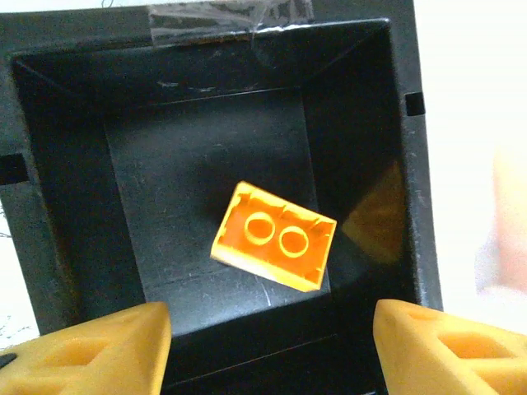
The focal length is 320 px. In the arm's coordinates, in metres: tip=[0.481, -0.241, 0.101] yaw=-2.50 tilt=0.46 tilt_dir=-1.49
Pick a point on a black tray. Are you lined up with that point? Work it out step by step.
Black tray: pixel (207, 140)
Where the gripper would land: (234, 254)
Offset right in the picture ≈ -0.013 m
Offset up in the picture ≈ 0.058 m
Picture right, in the arm's axes = (cos(yaw), sin(yaw)) = (cos(-2.50), sin(-2.50)) = (-0.801, -0.598)
Picture up, in the arm's axes = (-sin(yaw), cos(yaw)) = (0.598, -0.801)
Move = offset right · picture right + offset up · picture up = -0.013 · (-0.801, -0.598) + 0.058 · (0.598, -0.801) = (0.045, -0.039) m
New position = tip + move = (0.481, -0.241) + (0.045, -0.039) = (0.526, -0.280) m
Length of the move = √(0.045² + (-0.039)²) = 0.060 m
Lined up (within 0.02 m)? 0.060 ≥ 0.02, so no
